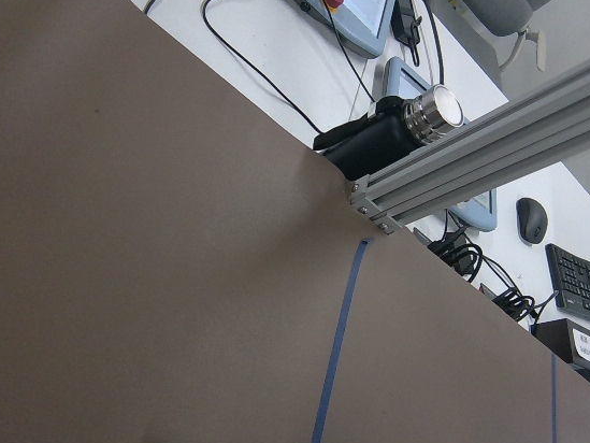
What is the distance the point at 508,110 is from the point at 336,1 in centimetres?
44.6

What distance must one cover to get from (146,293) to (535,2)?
87.35 inches

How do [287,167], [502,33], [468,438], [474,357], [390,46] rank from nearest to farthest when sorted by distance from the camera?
[287,167] < [468,438] < [474,357] < [390,46] < [502,33]

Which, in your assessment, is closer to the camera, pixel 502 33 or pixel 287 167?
pixel 287 167

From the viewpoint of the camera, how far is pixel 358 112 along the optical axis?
797 mm

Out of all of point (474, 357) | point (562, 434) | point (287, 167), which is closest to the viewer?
point (287, 167)

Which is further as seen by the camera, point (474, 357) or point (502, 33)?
point (502, 33)

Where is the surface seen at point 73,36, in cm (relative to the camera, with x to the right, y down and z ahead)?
(-17.2, -14.4, 39.9)

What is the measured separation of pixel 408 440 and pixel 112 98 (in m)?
0.409

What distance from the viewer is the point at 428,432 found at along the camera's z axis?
0.498 metres

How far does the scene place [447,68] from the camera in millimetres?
1035

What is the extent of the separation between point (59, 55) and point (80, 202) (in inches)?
4.66

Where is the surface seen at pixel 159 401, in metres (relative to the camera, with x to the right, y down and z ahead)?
(-0.093, 0.124, 0.343)

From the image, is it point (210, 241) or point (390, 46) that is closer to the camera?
point (210, 241)

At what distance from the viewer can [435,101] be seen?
48.4 cm

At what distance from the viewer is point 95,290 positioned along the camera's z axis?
1.126 ft

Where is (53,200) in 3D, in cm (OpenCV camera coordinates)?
(-16.5, -1.4, 34.6)

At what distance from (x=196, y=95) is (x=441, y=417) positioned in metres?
0.408

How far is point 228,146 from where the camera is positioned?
0.461 meters

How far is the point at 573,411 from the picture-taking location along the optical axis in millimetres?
715

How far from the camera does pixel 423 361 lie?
534 mm

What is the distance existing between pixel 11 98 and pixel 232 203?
7.13 inches

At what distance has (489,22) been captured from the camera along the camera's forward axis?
2.083m
